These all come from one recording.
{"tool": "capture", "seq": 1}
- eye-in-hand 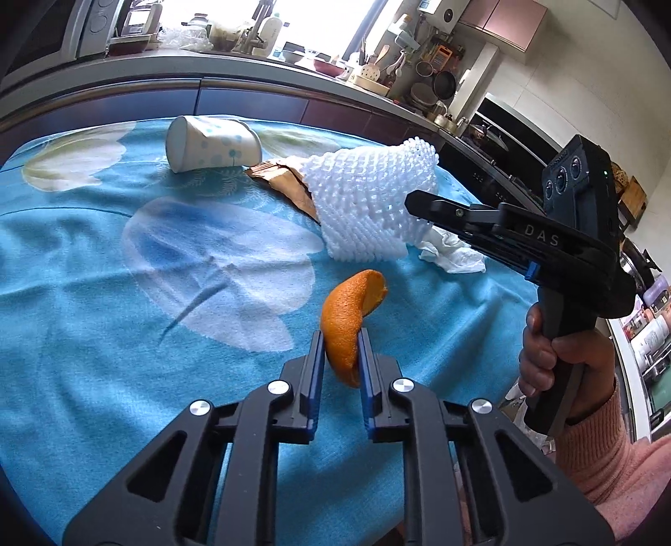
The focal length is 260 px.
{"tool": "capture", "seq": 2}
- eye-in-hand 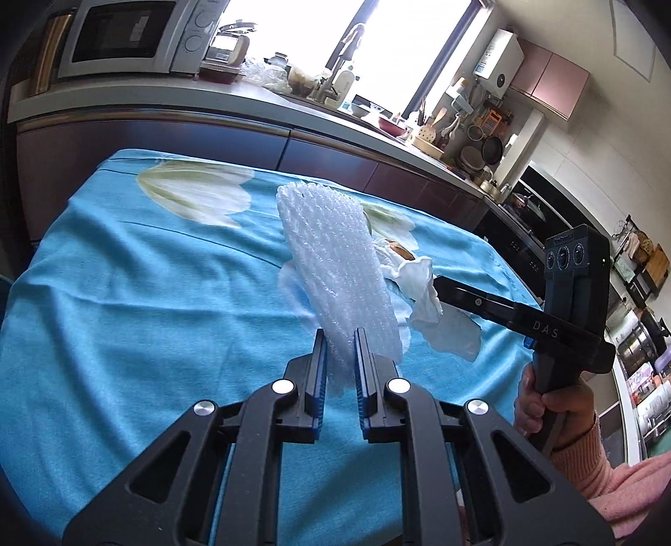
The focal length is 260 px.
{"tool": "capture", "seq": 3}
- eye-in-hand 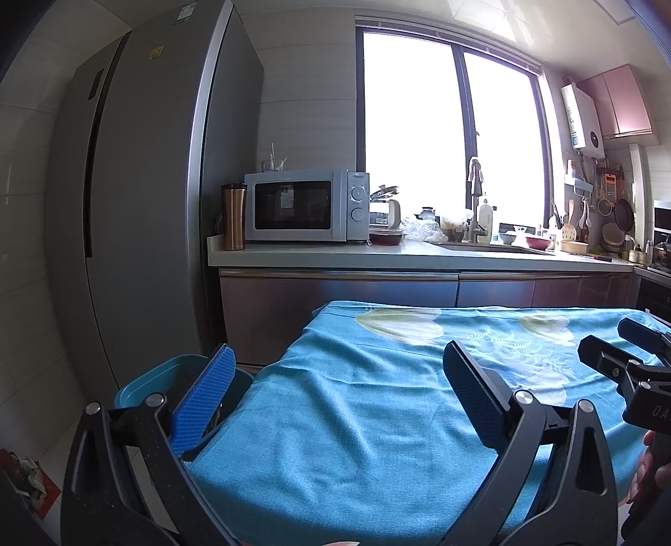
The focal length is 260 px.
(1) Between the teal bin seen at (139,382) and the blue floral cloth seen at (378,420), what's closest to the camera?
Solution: the blue floral cloth
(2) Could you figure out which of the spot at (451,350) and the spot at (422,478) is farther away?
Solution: the spot at (422,478)
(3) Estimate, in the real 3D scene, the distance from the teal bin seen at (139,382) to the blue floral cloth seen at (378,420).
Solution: 36.2 centimetres
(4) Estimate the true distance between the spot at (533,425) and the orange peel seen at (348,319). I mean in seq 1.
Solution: 16.5 centimetres
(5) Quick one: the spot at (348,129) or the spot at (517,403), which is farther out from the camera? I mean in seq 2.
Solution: the spot at (348,129)
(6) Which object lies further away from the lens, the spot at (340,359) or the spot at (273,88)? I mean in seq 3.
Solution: the spot at (273,88)
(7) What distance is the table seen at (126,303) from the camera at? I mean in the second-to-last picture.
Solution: 13.5 centimetres
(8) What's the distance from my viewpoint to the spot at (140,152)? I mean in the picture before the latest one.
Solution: 25.8 centimetres
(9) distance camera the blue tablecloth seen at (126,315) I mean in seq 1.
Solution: 10.1 centimetres
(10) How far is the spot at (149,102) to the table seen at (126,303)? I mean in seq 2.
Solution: 45.2 centimetres
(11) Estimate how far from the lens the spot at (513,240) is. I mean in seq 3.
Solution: 119.5 centimetres
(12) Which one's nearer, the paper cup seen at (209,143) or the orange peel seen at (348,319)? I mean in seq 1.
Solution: the orange peel
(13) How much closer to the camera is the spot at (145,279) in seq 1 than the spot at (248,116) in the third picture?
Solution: 83.6 centimetres
